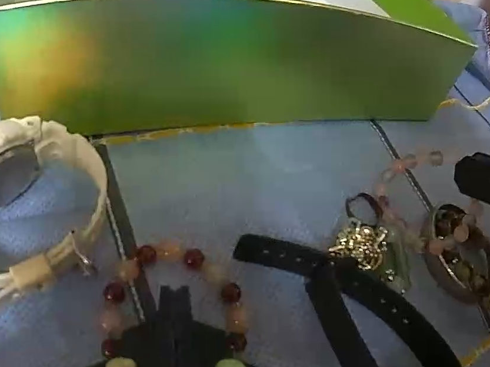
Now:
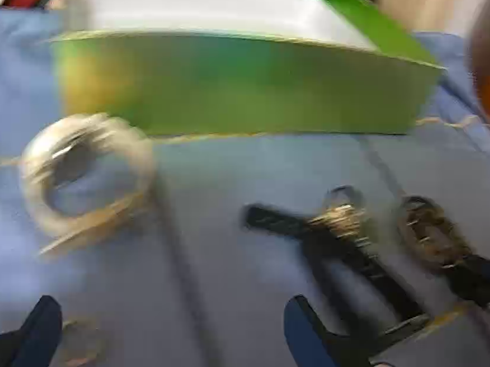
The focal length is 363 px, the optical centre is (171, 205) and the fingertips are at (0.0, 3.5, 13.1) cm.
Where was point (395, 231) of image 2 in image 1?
[422, 253]
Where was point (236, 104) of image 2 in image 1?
[223, 86]
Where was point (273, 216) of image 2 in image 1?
[273, 248]
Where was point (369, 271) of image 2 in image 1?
[394, 316]
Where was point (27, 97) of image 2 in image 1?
out of view
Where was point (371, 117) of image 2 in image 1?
[388, 101]
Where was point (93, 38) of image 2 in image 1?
[30, 6]
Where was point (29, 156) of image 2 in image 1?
out of view
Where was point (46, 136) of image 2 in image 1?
out of view
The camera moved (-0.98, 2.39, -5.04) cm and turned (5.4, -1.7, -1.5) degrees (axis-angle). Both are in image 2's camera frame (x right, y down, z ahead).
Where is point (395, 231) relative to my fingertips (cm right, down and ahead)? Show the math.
In image 1: (422, 253)
Lens distortion: large, but it has little effect on this depth
Corrected for the turn = (422, 253) rotated by (-5.4, 1.7, 1.5) degrees = (441, 297)
Shift in y = 297 - 231 = 66 px
Pixels from centre = 297 - 205 = 92 px
Depth = (focal length · move down - pixels from centre · move ahead) / shift = (363 · 2.39 - 92 · (-5.04)) / 66 = (867.57 - (-463.68)) / 66 = 1331.25 / 66 = 20.2 cm
Right of the camera ≈ 14.5 cm
Down from the camera ≈ 1.7 cm
Offset = (right, down, depth) - fingertips = (14.5, 1.7, 20.2) - (0.0, 3.5, 13.1) = (14.5, -1.8, 7.1) cm
If I closed now, would that point be between the fingertips? no
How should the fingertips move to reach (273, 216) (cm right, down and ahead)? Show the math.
In image 1: (273, 248)
Lens distortion: small
Corrected for the turn = (273, 248) rotated by (-5.4, 1.7, 1.5) degrees = (285, 287)
Shift in y = 287 - 216 = 71 px
Pixels from centre = 287 - 205 = 82 px
Depth = (focal length · move down - pixels from centre · move ahead) / shift = (363 · 2.39 - 82 · (-5.04)) / 71 = (867.57 - (-413.28)) / 71 = 1280.85 / 71 = 18.0 cm
Right of the camera ≈ 5.2 cm
Down from the camera ≈ 0.6 cm
Offset = (right, down, depth) - fingertips = (5.2, 0.6, 18.0) - (0.0, 3.5, 13.1) = (5.2, -2.9, 4.9) cm
If I closed now, would that point be between the fingertips? no
